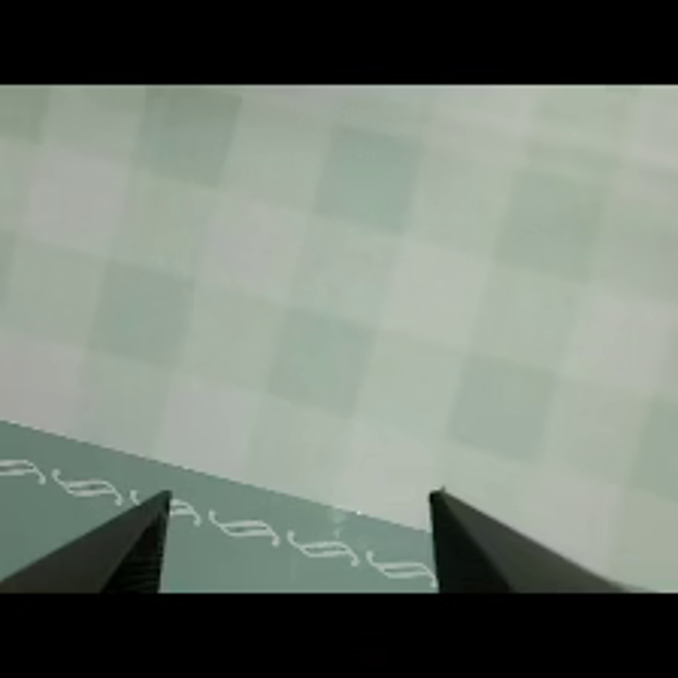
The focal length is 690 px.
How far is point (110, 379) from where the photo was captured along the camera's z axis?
29.7cm

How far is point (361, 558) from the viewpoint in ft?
0.95

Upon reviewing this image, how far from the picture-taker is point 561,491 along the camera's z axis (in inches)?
11.30

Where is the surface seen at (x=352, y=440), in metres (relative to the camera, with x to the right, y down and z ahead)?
(0.025, 0.027, 0.292)

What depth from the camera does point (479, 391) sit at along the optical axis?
29.1 centimetres

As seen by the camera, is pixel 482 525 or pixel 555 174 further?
pixel 555 174

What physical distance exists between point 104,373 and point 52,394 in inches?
0.95

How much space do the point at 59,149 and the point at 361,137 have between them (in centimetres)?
12.8

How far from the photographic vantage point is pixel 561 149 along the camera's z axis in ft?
0.95

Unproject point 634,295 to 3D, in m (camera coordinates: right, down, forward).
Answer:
(0.141, -0.034, 0.289)

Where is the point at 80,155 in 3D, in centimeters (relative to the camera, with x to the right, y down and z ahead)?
(-9.1, -9.4, 29.5)

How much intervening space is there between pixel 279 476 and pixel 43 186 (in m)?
0.16

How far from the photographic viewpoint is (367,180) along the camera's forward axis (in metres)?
0.29

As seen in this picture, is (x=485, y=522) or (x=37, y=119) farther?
(x=37, y=119)

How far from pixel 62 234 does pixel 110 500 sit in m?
0.12

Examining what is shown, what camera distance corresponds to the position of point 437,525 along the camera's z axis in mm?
188

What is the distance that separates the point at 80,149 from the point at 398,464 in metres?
0.19

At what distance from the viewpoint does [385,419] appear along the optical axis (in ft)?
0.96

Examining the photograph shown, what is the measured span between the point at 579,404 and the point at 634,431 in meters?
0.02

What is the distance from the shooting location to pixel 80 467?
0.973 feet

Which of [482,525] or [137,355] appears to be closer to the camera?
[482,525]
